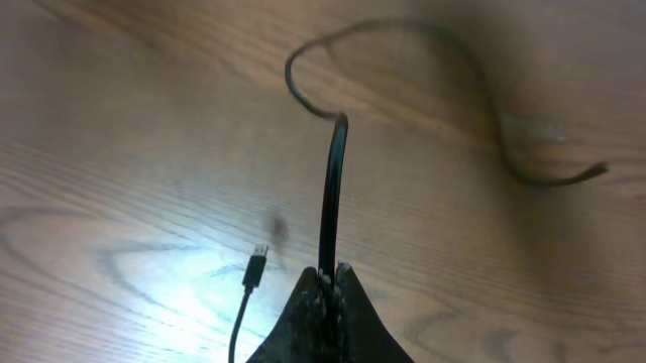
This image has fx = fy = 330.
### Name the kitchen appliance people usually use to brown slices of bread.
A toaster

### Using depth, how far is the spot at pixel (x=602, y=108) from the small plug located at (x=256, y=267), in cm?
43.4 centimetres

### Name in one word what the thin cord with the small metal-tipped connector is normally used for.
Charging

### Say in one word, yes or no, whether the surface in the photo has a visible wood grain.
Yes

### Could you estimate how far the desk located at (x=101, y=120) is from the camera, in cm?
33.4 centimetres

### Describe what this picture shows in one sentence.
A black gripper is above a wooden surface, with a curving black cable running across it and a small connector on a thin cord lying to the left.

